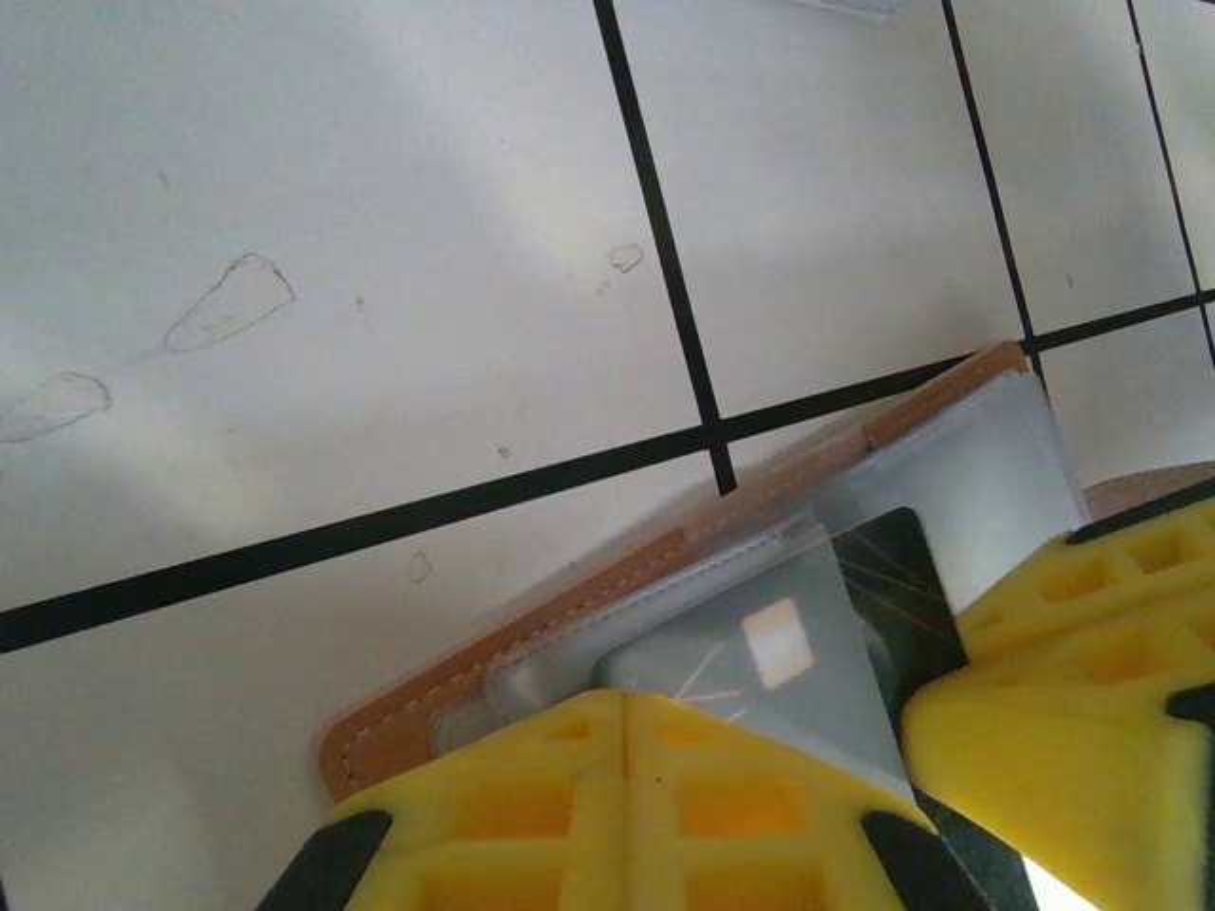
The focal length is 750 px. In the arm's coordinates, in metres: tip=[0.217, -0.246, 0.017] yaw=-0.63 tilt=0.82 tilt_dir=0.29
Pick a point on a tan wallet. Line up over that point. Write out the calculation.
Tan wallet: at (376, 741)
Going straight down, the gripper lands at: (574, 720)
Error right in the image: about -0.027 m
Error up in the image: about 0.000 m
Image right, in the arm's axes = (cos(yaw), sin(yaw)) = (cos(-0.63), sin(-0.63)) = (0.808, -0.589)
Image up, in the arm's axes = (-sin(yaw), cos(yaw)) = (0.589, 0.808)
Move = error right * image right + error up * image up = -0.027 * (0.808, -0.589) + 0.000 * (0.589, 0.808) = (-0.022, 0.016) m
New position = tip + move = (0.217, -0.246) + (-0.022, 0.016) = (0.195, -0.230) m
Distance to move = sqrt((-0.022)^2 + 0.016^2) = 0.027 m
Lined up before moving (within 0.02 m)? 0.027 >= 0.02, so no
